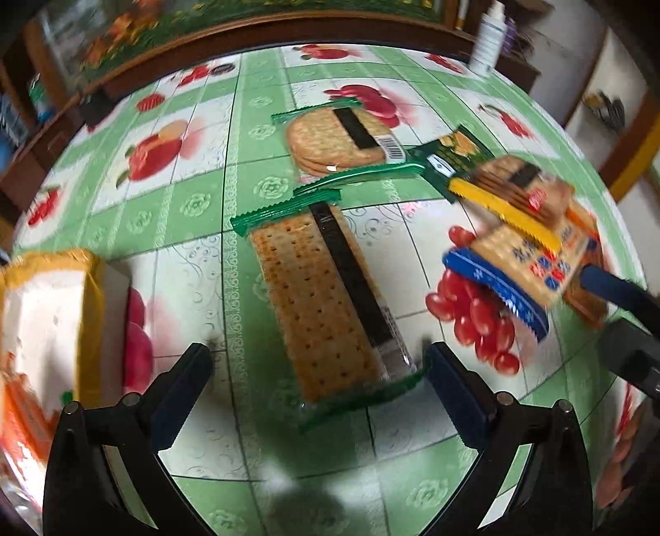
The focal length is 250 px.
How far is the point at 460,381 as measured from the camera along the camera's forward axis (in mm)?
72

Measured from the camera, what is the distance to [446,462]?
8.6cm

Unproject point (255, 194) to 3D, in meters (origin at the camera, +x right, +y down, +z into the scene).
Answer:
(-0.039, -0.047, 0.150)

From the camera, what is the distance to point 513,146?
0.608 ft

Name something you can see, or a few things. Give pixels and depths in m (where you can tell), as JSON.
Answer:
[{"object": "yellow-edged pack", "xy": [516, 190], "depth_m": 0.113}, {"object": "yellow-rimmed white container", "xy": [50, 305]}, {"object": "blue-edged pack", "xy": [524, 264], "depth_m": 0.096}, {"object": "fruit-print tablecloth", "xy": [198, 206], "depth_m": 0.149}, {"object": "dark green pack", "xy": [454, 153], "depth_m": 0.157}, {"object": "round cracker pack", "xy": [338, 142], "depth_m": 0.147}]

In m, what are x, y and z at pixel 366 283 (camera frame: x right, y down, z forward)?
(0.020, 0.005, 0.104)

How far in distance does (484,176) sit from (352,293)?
0.12m

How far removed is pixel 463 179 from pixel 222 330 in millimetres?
167

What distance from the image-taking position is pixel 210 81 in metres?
0.24

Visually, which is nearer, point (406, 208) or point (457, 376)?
point (457, 376)

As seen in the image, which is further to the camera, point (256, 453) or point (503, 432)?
point (256, 453)

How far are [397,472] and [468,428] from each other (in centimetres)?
5.1

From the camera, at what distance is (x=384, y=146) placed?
14.4 cm

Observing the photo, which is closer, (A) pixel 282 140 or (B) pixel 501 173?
(B) pixel 501 173

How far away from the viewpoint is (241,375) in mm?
108

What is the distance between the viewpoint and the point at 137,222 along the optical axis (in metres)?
0.15

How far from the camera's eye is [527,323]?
88 mm

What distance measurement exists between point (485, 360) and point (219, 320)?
0.14m
